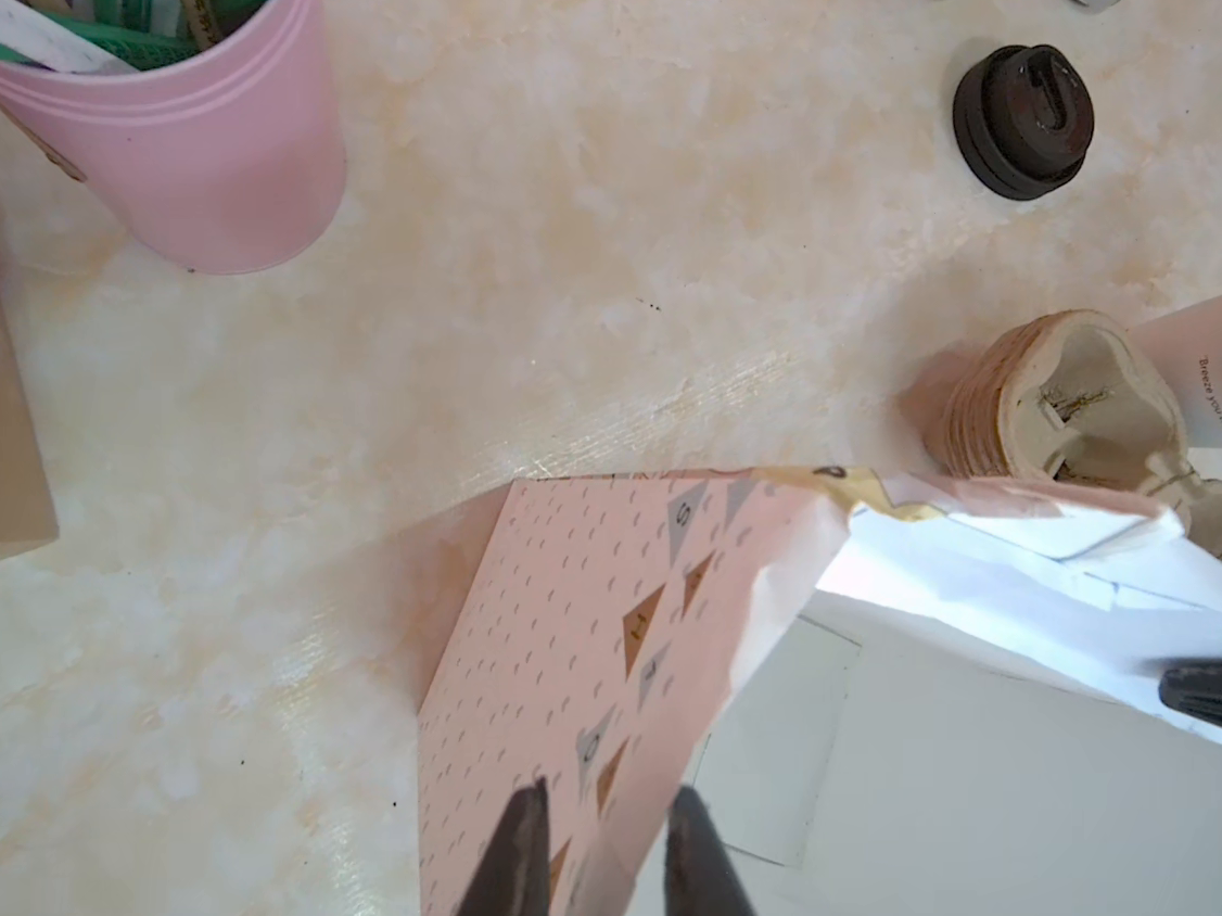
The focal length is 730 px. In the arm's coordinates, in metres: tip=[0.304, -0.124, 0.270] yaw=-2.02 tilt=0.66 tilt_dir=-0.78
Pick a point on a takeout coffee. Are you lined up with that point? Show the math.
Takeout coffee: pixel (1203, 376)
Where the gripper would land if lowered straight down: (497, 665)
Offset right in the picture ≈ 0.365 m
Offset up in the picture ≈ 0.104 m
Picture right, in the arm's axes = (cos(yaw), sin(yaw)) = (cos(-2.02), sin(-2.02)) = (-0.434, -0.901)
Picture up, in the arm's axes = (-sin(yaw), cos(yaw)) = (0.901, -0.434)
Move = offset right × picture right + offset up × picture up = 0.365 × (-0.434, -0.901) + 0.104 × (0.901, -0.434) = (-0.065, -0.374) m
New position = tip + move = (0.304, -0.124) + (-0.065, -0.374) = (0.239, -0.498) m
Distance to move = √((-0.065)² + (-0.374)²) = 0.380 m
Lined up (within 0.02 m)? 0.380 ≥ 0.02, so no
